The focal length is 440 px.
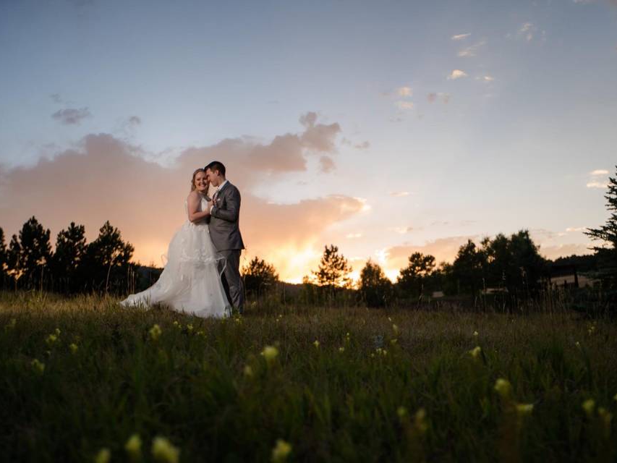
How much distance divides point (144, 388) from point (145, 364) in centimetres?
35

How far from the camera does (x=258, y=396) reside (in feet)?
8.50

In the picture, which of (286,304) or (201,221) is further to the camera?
(286,304)

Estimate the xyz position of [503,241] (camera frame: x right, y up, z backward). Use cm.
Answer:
(2993, -163, -6786)

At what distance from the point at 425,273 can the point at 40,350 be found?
72400 mm

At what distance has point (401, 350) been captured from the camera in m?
4.90

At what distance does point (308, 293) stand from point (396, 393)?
1271 centimetres

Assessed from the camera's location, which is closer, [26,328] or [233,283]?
[26,328]

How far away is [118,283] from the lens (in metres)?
13.8

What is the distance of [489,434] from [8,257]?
17.1 m

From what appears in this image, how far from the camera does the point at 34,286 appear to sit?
1447cm

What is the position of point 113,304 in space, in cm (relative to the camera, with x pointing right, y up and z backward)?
(-388, -145, -857)

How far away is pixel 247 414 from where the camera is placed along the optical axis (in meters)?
2.26

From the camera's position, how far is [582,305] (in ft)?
36.8

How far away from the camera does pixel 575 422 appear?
2.99 metres

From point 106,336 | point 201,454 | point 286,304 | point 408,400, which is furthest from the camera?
point 286,304

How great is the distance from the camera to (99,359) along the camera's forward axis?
3586 millimetres

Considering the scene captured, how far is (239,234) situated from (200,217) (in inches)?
34.0

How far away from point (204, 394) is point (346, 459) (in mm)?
891

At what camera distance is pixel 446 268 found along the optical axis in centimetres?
7180

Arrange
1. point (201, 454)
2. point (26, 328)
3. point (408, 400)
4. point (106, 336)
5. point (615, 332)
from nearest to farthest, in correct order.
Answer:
point (201, 454) < point (408, 400) < point (106, 336) < point (26, 328) < point (615, 332)

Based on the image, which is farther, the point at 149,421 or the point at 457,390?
the point at 457,390

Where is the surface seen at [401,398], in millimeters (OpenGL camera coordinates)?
(644, -1168, -3064)
